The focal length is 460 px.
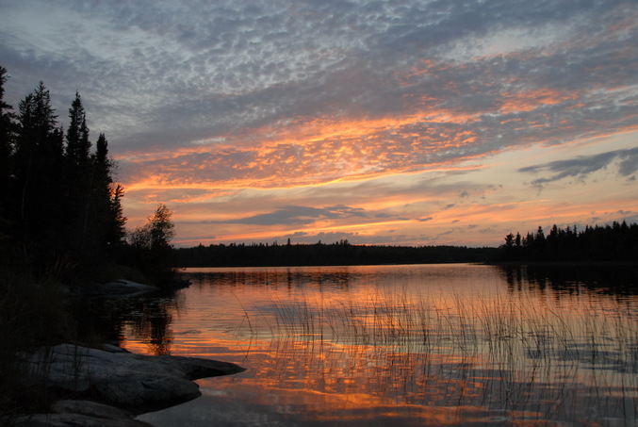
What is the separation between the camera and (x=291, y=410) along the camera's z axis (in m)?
9.75

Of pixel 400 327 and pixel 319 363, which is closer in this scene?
pixel 319 363

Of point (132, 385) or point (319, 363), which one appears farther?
point (319, 363)

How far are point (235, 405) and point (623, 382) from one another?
31.9 ft

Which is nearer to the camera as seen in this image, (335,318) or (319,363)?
(319,363)

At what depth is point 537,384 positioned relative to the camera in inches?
459

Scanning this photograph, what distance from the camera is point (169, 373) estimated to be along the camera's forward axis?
37.8 ft

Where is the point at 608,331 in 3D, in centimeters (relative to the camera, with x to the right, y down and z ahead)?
(1220, 497, 1938)

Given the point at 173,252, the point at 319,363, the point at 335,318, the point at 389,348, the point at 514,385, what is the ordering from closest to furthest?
1. the point at 514,385
2. the point at 319,363
3. the point at 389,348
4. the point at 335,318
5. the point at 173,252

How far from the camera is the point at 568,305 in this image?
95.5 feet

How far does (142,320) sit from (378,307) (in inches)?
574

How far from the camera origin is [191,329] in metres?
23.3

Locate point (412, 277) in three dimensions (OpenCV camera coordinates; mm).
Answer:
(14490, 9953, 71375)

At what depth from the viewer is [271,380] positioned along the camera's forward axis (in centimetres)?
1237

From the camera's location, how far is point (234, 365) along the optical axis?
13.9 metres

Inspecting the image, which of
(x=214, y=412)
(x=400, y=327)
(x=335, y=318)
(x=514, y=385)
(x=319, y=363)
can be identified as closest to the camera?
(x=214, y=412)

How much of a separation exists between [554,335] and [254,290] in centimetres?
3759

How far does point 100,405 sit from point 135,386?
1.56 metres

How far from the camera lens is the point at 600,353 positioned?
15102mm

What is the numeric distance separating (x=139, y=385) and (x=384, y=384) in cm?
595

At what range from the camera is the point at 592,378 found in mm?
12117

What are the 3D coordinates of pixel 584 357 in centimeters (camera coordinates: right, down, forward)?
(848, 460, 1467)

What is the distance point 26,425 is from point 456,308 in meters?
25.5
